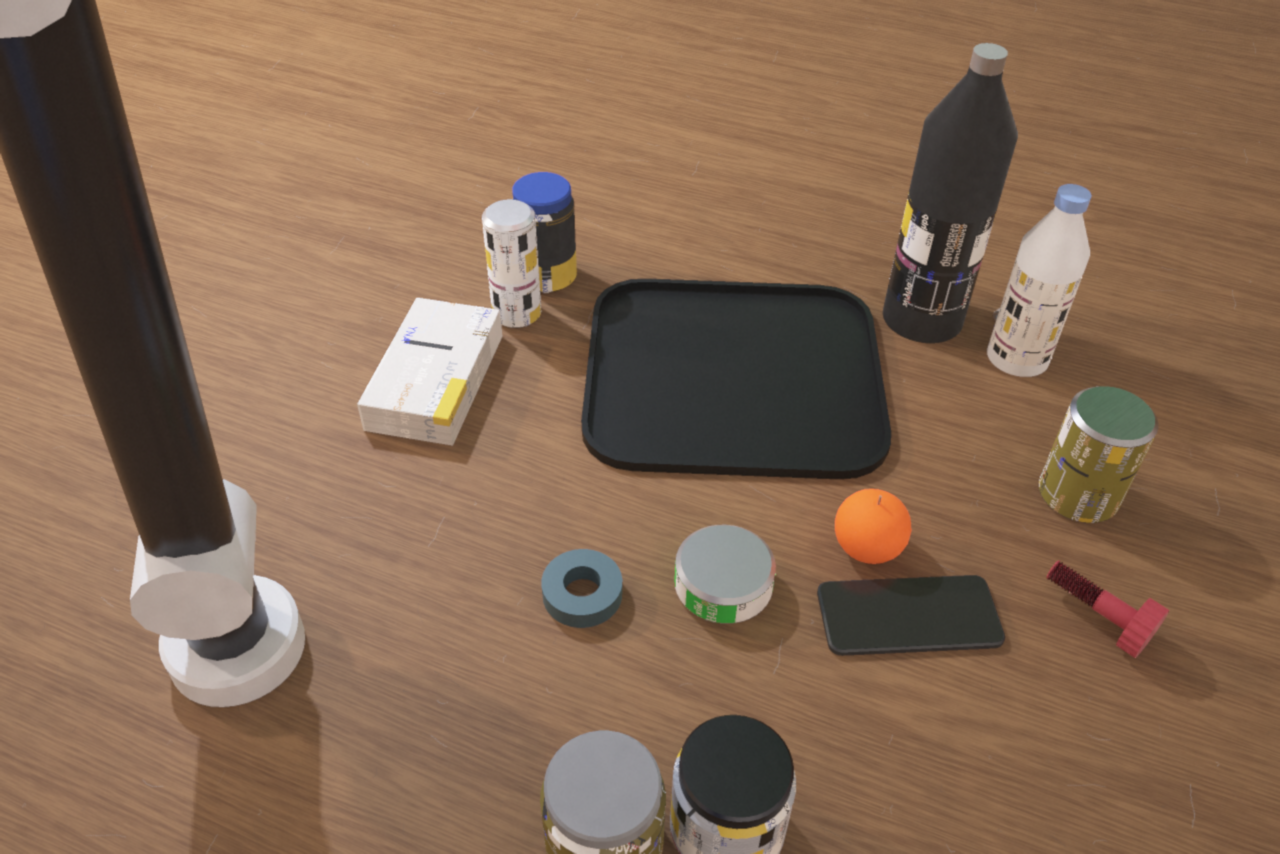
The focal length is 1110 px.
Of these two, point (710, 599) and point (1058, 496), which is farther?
point (1058, 496)

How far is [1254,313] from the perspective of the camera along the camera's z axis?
1227mm

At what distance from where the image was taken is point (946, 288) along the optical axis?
3.712 ft

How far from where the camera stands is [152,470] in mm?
707

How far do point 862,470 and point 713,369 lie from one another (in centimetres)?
19.7

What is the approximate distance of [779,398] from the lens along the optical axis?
1.12m

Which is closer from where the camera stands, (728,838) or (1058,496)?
(728,838)

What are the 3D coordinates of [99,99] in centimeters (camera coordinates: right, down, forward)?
(-26.6, -16.1, 54.5)

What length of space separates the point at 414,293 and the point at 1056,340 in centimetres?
68.8

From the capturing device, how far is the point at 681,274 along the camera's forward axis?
126.3 cm

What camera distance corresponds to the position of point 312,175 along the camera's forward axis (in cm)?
139.3

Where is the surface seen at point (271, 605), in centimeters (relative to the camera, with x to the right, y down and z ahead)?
(-30.0, 14.5, 89.9)

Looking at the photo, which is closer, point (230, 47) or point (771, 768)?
point (771, 768)

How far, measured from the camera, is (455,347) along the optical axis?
1116 millimetres

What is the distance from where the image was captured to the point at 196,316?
47.30 inches

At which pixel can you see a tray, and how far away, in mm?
[735, 380], 1137 mm

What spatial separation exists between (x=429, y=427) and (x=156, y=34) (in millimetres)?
979

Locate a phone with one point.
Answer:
(909, 615)

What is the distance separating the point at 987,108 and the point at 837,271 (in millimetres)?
300
